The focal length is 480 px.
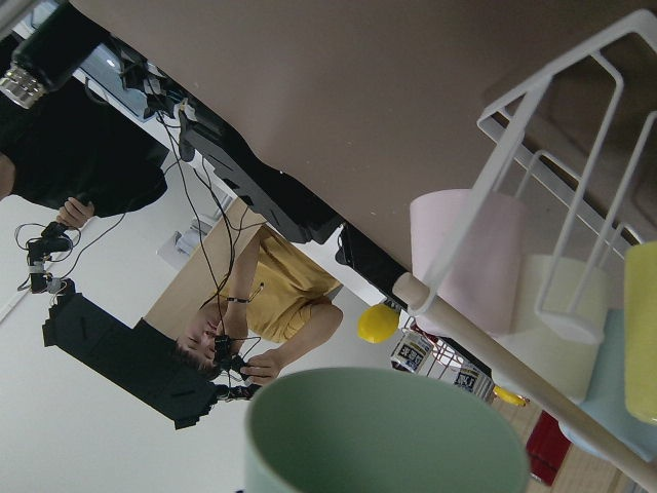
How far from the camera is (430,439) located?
0.498 feet

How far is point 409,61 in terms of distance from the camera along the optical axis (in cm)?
29.6

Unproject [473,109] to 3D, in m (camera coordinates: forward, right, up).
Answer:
(0.301, 0.091, 0.088)

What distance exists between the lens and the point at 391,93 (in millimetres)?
339

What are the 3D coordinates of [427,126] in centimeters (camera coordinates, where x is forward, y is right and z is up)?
(35.1, 7.2, 9.0)

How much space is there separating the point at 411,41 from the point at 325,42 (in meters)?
0.073

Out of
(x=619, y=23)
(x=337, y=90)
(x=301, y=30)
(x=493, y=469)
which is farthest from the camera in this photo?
(x=337, y=90)

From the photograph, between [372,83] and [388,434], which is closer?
[388,434]

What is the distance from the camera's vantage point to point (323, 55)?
13.47 inches

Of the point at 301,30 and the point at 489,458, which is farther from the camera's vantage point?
the point at 301,30

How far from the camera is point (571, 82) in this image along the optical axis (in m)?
0.238

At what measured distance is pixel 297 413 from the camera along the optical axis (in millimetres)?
152

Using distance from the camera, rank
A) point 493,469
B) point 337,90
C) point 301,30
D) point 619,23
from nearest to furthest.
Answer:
point 493,469 < point 619,23 < point 301,30 < point 337,90

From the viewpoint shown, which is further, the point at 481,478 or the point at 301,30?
the point at 301,30

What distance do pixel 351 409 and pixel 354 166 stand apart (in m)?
0.374

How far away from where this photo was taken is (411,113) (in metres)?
0.346

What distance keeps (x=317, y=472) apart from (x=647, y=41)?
201 mm

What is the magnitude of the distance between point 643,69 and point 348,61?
7.27 inches

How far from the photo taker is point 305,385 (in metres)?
0.155

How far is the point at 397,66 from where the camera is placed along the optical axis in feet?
1.006

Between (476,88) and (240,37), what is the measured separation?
0.691 feet

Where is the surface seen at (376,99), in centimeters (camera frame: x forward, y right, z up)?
(35.6, 3.5, 11.2)

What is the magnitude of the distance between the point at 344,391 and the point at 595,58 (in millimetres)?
176
